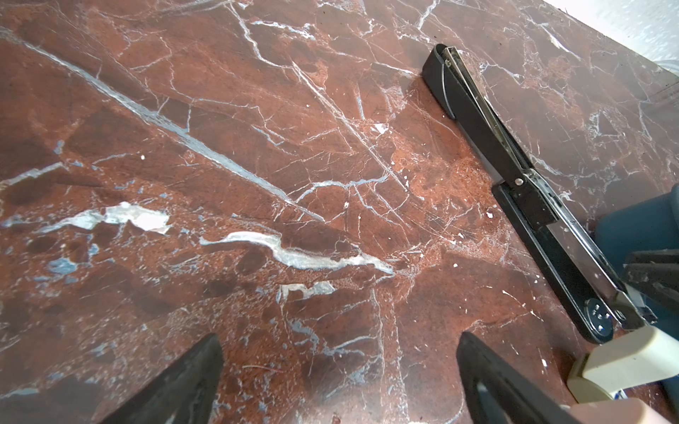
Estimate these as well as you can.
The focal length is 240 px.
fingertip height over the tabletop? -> 6 centimetres
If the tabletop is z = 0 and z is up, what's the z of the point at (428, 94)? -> 0 centimetres
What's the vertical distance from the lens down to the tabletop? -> 16 centimetres
